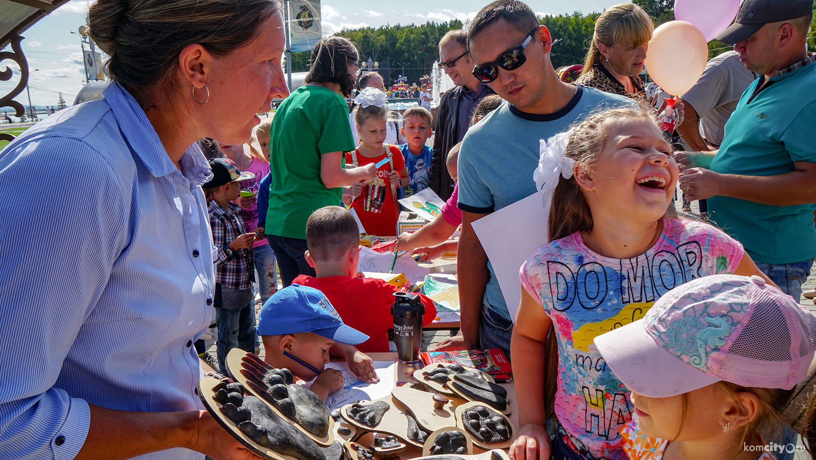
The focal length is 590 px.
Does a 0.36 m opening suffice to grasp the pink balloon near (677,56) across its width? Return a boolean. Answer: True
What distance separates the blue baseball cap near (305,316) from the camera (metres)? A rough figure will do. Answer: 1.4 m.
